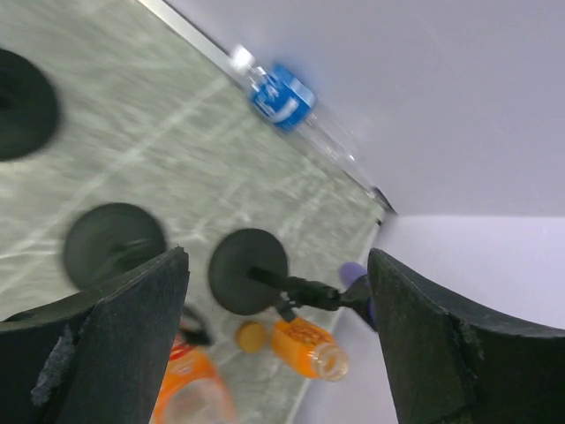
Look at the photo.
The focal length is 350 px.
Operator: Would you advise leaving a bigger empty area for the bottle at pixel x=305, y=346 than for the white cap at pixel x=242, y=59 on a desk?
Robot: yes
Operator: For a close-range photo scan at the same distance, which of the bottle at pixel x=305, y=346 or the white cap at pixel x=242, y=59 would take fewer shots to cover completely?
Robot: the white cap
